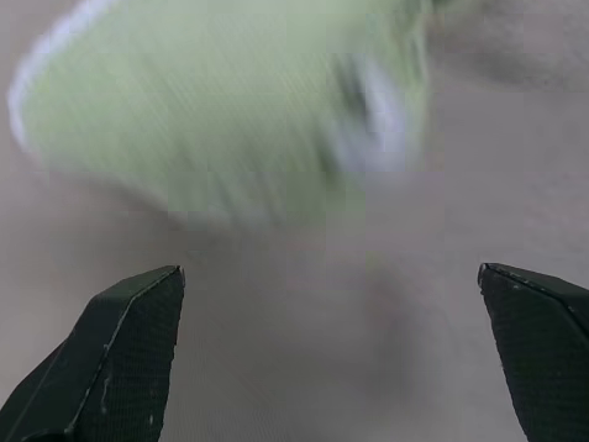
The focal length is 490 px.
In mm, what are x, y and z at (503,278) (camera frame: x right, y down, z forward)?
(39, 11, 92)

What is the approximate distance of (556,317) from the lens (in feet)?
0.25

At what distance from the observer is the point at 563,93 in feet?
0.65

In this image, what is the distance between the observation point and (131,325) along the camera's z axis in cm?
7.4

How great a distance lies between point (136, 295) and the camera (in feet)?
0.26

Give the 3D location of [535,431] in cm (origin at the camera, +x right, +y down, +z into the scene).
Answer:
(4.2, 3.7, 8.3)

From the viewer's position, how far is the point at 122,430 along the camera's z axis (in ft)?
0.22

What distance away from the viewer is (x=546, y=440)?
0.08 metres

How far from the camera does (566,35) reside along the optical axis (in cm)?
20.4

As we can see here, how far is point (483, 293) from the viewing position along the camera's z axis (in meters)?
0.10

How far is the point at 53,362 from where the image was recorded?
0.212 ft
